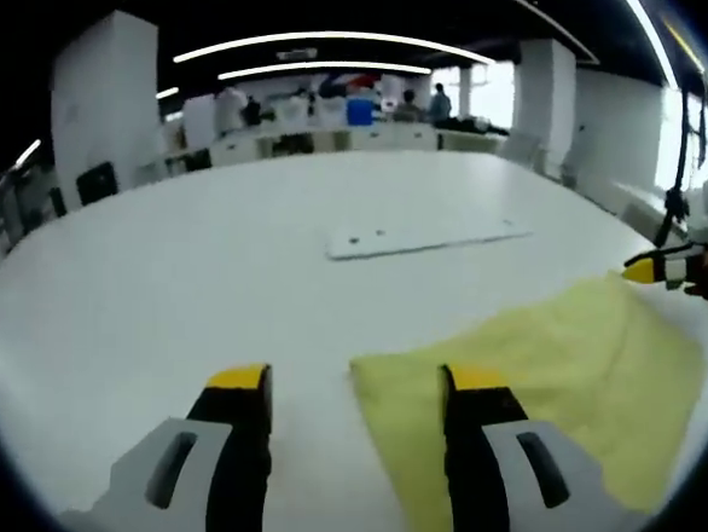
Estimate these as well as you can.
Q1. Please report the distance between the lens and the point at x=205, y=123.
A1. 1577 mm

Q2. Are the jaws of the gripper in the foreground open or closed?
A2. The jaws of the foreground gripper are open.

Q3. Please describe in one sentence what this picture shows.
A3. A wide-angle view from a gripper shows a white table with a yellow-green cloth and a flat white strip on it, another gripper at the right, and an office with people in the background.

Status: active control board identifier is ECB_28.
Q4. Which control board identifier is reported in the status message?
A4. The reported control board identifier is ECB_28.

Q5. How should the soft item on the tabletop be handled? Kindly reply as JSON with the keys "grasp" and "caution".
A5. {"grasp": "Pinch an edge or corner of the fabric between the fingertips.", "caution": "Lift slowly so that the fabric does not slip or bunch up."}

